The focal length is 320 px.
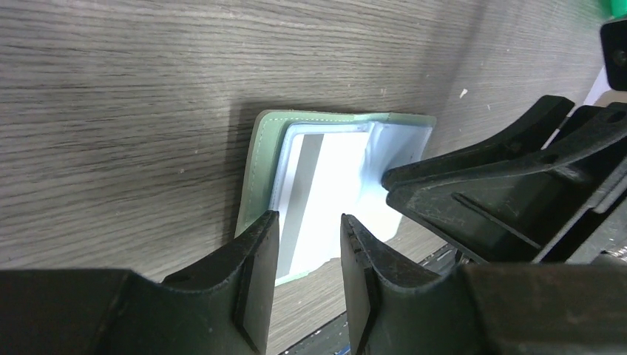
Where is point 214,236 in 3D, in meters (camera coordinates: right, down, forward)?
(-0.046, 0.026, 0.149)

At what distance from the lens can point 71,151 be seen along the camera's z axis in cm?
9.7

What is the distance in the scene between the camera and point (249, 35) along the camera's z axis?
0.389ft

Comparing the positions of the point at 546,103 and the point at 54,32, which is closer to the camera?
the point at 54,32

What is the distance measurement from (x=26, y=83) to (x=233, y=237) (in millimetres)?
98

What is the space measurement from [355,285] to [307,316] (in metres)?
0.17

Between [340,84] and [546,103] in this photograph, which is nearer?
[340,84]

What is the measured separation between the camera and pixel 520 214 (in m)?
0.17

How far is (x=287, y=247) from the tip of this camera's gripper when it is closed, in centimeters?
3.9

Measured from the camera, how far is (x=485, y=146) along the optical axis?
20.0cm

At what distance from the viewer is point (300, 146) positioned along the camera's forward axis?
0.500ft

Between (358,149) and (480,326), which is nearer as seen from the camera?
(480,326)

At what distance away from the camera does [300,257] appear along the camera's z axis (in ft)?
0.63

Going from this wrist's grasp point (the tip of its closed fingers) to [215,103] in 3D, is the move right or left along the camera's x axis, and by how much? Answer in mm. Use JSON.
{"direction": "left", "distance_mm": 35}

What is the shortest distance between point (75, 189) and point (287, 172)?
3.27 inches

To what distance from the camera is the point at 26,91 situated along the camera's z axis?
0.09 metres

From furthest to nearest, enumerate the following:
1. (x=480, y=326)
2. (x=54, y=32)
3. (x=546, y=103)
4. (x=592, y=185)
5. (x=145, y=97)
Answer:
(x=546, y=103) → (x=592, y=185) → (x=145, y=97) → (x=54, y=32) → (x=480, y=326)

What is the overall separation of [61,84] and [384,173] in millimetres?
173

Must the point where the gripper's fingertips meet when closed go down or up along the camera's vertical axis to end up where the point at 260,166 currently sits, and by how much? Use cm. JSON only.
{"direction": "up", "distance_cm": 2.4}

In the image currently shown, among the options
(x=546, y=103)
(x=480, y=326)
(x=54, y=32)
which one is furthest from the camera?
(x=546, y=103)

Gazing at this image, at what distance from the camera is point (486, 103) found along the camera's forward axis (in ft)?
0.96

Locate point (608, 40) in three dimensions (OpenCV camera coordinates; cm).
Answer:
(17.2, -8.1, 18.5)

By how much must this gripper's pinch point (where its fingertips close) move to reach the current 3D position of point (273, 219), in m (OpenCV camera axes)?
(-0.014, -0.001, -0.017)

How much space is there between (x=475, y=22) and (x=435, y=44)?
1.91 inches

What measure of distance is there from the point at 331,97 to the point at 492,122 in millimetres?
236

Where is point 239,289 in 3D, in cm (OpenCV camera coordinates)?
(-1.6, 2.5, 7.1)

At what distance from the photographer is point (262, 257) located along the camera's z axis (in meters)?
0.10
